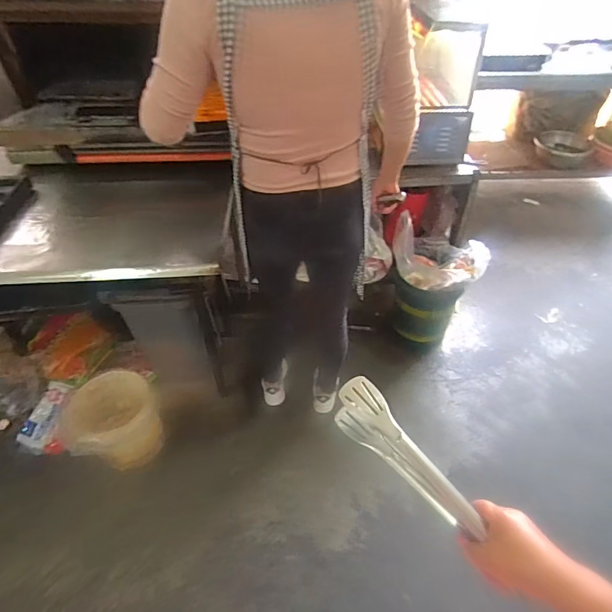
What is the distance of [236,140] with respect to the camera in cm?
99.7

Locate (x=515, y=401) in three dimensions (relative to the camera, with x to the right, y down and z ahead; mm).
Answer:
(914, 415, 1726)

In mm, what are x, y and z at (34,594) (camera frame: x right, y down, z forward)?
(-807, 869, 1255)

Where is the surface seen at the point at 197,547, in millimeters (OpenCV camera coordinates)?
(-337, 769, 1303)

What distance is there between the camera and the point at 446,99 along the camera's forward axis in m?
1.669

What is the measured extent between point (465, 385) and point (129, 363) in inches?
58.04

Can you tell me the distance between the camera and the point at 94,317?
5.886 ft

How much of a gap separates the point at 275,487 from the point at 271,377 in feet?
1.446

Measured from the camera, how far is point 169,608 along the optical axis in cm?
119.2

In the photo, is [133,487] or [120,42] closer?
[133,487]

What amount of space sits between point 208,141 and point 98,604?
1501mm

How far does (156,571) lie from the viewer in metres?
1.271

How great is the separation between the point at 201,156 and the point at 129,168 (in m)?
0.343

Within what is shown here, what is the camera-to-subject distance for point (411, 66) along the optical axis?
930 mm

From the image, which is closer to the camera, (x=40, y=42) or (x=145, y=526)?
(x=145, y=526)

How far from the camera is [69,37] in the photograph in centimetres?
161.4

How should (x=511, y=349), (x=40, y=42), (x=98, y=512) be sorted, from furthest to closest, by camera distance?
1. (x=511, y=349)
2. (x=40, y=42)
3. (x=98, y=512)

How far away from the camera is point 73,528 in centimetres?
138.3

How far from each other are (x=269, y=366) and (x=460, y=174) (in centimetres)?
110.2

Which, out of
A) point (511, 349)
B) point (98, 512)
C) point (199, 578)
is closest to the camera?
point (199, 578)

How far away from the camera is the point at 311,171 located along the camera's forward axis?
1.013 m

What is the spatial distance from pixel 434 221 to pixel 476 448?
109.0 centimetres
